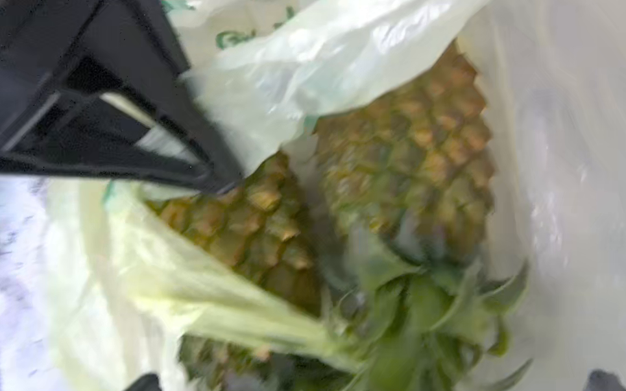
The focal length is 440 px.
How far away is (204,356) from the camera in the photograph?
0.669 feet

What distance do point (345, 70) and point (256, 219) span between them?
0.345 feet

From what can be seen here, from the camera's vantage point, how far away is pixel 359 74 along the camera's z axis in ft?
0.401

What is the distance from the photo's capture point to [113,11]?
133 millimetres

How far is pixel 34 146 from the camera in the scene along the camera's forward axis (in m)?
0.138

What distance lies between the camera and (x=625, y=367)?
231mm

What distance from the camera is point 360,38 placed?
0.378 feet

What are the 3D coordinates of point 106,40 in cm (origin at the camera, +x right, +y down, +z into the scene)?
(-5.7, -4.1, 12.9)

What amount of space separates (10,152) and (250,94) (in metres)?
0.065

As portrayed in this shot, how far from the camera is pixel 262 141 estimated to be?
6.12 inches

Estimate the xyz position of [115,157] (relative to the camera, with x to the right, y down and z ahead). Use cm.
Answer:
(-6.2, -1.2, 15.0)

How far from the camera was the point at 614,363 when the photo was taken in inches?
9.18

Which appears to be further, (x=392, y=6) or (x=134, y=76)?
(x=134, y=76)

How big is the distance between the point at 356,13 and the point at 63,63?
75 mm

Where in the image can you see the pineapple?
(409,155)

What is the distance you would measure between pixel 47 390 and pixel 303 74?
0.285 metres

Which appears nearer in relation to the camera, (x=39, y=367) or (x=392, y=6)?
(x=392, y=6)
